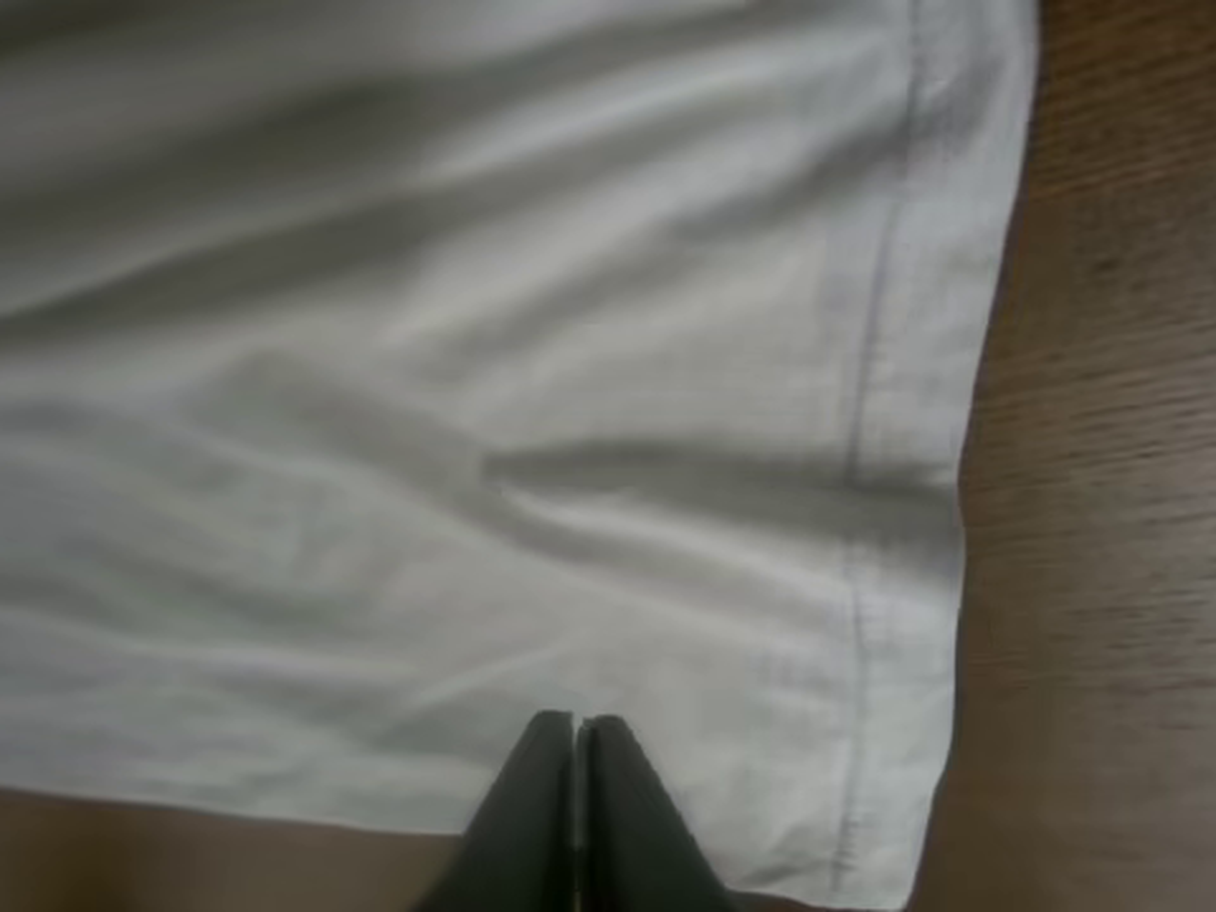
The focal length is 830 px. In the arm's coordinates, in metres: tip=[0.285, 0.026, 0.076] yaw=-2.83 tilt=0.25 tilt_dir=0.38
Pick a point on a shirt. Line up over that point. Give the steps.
Shirt: at (406, 381)
Where the gripper would land: (681, 443)
Offset right in the image ≈ -0.062 m
Offset up in the image ≈ 0.007 m
Image right, in the arm's axes = (cos(yaw), sin(yaw)) = (cos(-2.83), sin(-2.83)) = (-0.952, -0.307)
Image up, in the arm's axes = (-sin(yaw), cos(yaw)) = (0.307, -0.952)
Move = offset right × image right + offset up × image up = -0.062 × (-0.952, -0.307) + 0.007 × (0.307, -0.952) = (0.061, 0.012) m
New position = tip + move = (0.285, 0.026) + (0.061, 0.012) = (0.346, 0.038) m
Length of the move = √(0.061² + 0.012²) = 0.062 m
Lined up before moving (within 0.02 m)? 0.062 ≥ 0.02, so no
